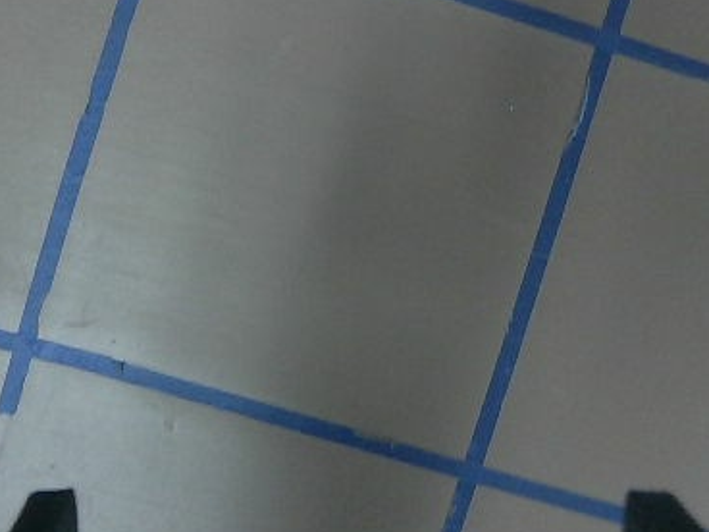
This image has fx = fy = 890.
camera-to-pixel (328, 482) distance (centimetres) ... 47.6
pixel (135, 266) distance from pixel (328, 482) (centimetres) ... 15.0
pixel (634, 450) ↔ pixel (507, 396) distance (centimetres) ... 7.4
pixel (135, 266) distance from viewpoint (centimetres) ... 44.9
spatial distance pixel (550, 372) to pixel (288, 176) (centimetres) ... 17.1
camera depth of pixel (634, 450) (centimetres) ... 49.4
